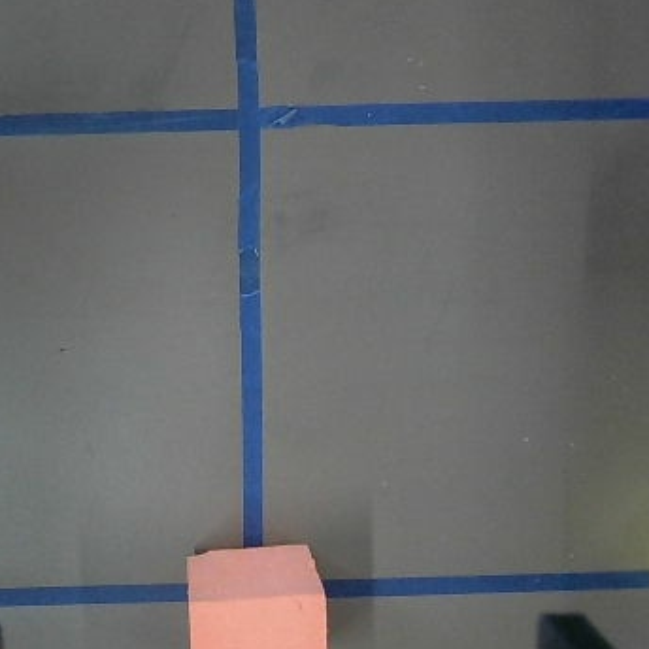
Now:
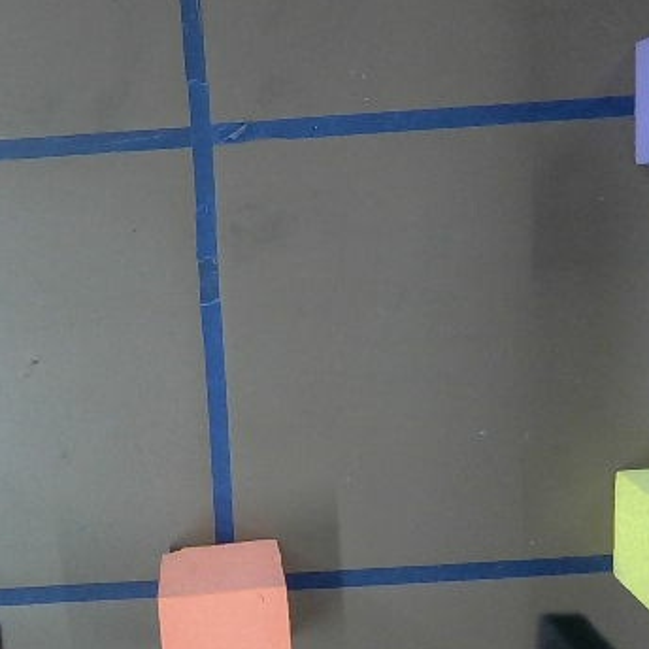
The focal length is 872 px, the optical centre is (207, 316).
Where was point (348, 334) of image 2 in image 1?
[391, 333]
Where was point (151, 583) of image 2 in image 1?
[178, 586]
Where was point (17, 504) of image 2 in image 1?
[36, 499]
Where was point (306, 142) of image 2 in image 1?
[358, 129]
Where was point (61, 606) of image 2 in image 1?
[76, 608]
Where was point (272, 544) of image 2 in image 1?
[304, 549]
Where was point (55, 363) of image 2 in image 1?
[83, 351]
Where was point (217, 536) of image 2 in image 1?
[245, 539]
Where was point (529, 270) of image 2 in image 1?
[581, 273]
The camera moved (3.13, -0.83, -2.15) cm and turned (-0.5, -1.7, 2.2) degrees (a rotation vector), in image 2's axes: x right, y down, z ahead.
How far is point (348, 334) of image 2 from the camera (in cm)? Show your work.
Same point in image 1: (391, 333)
Lens distortion: small
Corrected for the turn = (391, 333) rotated by (0.5, 1.7, -2.2) degrees = (419, 318)
Shift in x = 419 − 348 = 71 px
Pixels from centre = 419 − 207 = 212 px
Depth = (focal length × move right − pixels from centre × move ahead) / shift = (872 × 3.13 − 212 × (-2.15)) / 71 = (2729.36 − (-455.8)) / 71 = 3185.16 / 71 = 44.9 cm
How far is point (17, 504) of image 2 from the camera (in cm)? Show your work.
Same point in image 1: (36, 499)
Lens distortion: small
Corrected for the turn = (36, 499) rotated by (0.5, 1.7, -2.2) degrees = (70, 496)
Shift in x = 70 − 17 = 53 px
Pixels from centre = 70 − 207 = -137 px
Depth = (focal length × move right − pixels from centre × move ahead) / shift = (872 × 3.13 − (-137) × (-2.15)) / 53 = (2729.36 − 294.55) / 53 = 2434.81 / 53 = 45.9 cm
